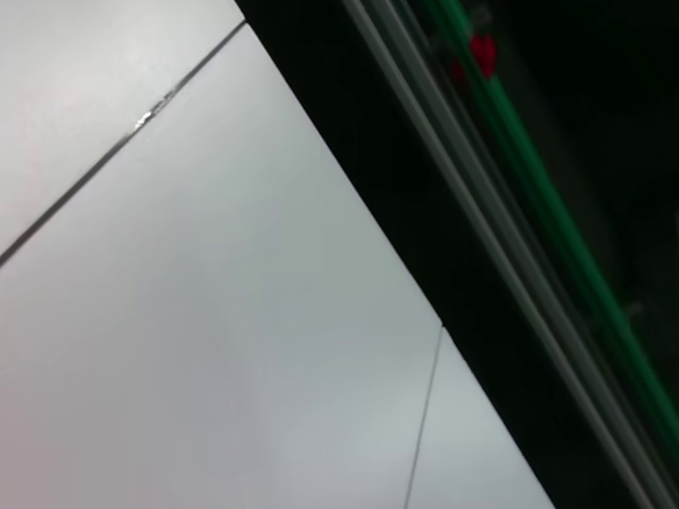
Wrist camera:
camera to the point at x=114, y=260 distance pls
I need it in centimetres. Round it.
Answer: 54cm
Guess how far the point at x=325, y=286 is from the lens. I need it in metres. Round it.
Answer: 0.76m
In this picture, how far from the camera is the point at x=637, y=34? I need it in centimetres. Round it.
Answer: 263cm
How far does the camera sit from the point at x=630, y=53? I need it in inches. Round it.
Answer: 105in
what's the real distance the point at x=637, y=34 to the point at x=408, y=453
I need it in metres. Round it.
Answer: 2.24m
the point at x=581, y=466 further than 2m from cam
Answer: yes
